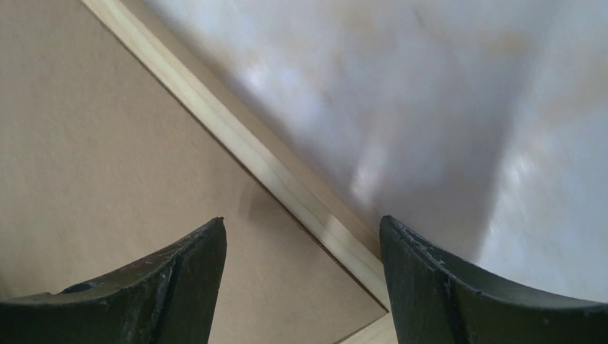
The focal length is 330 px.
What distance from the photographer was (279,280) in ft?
0.57

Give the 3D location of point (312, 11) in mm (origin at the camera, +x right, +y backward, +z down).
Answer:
(4, -134, -64)

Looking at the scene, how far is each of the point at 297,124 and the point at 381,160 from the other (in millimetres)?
41

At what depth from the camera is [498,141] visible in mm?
121

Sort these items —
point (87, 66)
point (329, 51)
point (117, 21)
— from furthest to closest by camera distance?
1. point (87, 66)
2. point (117, 21)
3. point (329, 51)

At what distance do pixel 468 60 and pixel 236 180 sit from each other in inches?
4.48

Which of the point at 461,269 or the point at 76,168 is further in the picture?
the point at 76,168

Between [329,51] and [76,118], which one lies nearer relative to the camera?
[329,51]

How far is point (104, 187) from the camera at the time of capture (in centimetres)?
20.8

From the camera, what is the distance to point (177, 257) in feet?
0.32

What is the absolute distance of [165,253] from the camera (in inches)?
3.98

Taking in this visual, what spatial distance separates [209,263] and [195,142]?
0.07 meters

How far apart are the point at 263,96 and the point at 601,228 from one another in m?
0.14

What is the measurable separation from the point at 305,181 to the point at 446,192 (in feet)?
0.20

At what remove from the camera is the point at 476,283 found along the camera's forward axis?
78mm

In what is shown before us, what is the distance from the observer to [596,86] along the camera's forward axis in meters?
0.10

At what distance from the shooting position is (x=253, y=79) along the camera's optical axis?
153mm

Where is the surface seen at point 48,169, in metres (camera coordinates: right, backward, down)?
(-0.173, -0.225, -0.002)

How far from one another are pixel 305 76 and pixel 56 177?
19.2cm

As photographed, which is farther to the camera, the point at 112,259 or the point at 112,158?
the point at 112,259

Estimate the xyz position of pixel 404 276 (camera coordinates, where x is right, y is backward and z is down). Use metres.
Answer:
(0.034, -0.110, 0.035)

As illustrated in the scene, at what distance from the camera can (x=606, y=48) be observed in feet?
0.33

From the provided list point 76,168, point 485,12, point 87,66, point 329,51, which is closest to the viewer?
point 485,12
